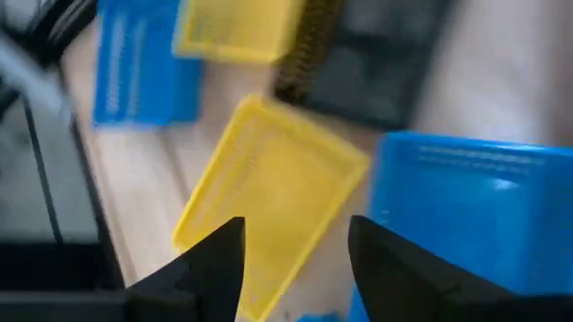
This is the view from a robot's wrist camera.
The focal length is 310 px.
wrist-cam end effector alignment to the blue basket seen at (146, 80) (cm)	left 16.2; up 3.1
